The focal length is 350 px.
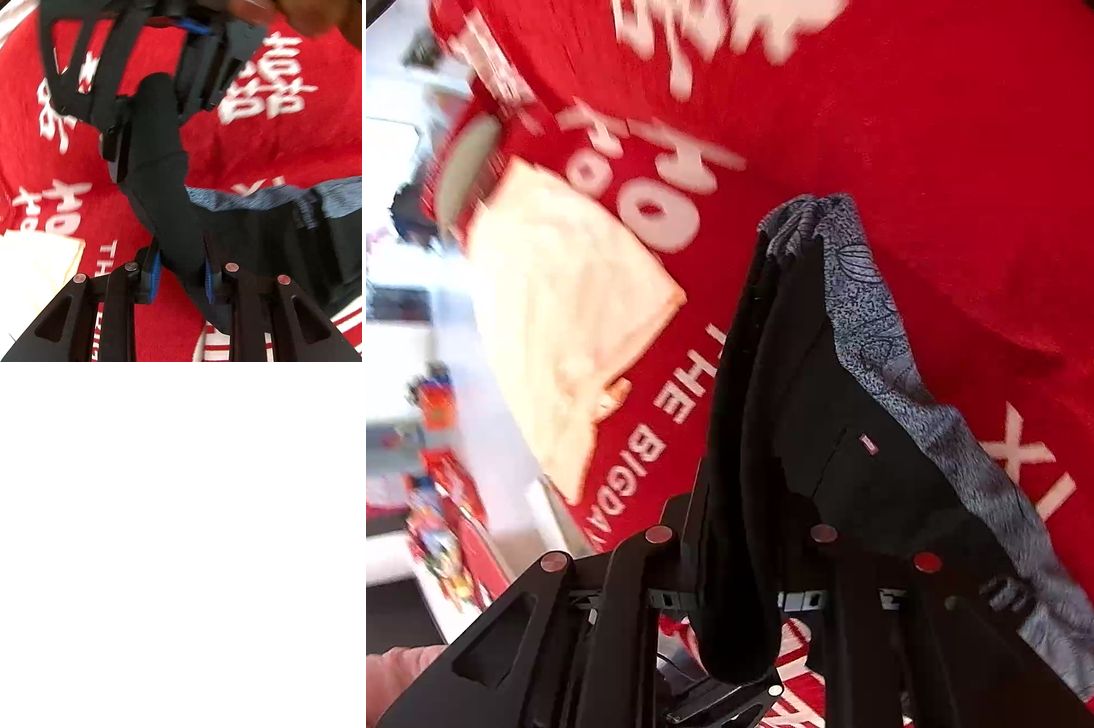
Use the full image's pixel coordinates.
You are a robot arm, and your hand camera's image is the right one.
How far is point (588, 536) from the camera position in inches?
13.54

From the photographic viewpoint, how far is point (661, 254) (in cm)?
33.8

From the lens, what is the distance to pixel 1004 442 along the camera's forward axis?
180mm

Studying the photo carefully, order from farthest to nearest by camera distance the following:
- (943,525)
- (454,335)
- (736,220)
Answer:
(454,335) → (736,220) → (943,525)

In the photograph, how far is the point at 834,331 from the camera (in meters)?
0.201

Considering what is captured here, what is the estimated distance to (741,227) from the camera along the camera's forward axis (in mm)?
296

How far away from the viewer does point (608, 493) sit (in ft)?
1.092

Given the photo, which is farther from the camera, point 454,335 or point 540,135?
point 454,335

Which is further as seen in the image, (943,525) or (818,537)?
(943,525)

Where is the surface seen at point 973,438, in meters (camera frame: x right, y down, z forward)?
(0.151, 0.045, 0.174)

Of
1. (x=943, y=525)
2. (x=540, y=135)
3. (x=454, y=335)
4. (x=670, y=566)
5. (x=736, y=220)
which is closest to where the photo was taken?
(x=670, y=566)

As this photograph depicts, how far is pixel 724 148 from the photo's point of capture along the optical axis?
29.3 cm

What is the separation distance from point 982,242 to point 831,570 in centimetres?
19.5

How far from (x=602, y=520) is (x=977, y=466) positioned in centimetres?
35.6

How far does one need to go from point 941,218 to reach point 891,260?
0.062 meters

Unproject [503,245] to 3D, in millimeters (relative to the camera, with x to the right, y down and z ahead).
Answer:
(-439, -234, 541)

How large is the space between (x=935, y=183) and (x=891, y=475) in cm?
17.8

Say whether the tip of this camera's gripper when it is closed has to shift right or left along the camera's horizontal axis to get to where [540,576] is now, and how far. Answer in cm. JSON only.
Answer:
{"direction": "left", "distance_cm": 4.9}

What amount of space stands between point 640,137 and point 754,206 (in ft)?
0.773

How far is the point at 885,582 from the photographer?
6.2cm

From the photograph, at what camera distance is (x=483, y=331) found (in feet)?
1.749

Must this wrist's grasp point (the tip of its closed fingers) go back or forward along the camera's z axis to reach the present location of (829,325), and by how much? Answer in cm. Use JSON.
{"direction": "forward", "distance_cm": 7.5}

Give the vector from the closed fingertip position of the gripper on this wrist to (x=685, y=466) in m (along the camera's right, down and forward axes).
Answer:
(-0.043, 0.045, 0.163)

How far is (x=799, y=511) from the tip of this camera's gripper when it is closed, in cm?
3.9

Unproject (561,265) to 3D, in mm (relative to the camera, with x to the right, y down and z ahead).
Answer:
(-217, -130, 400)

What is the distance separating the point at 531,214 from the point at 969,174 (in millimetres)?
622

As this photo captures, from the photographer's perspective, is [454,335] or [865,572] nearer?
[865,572]
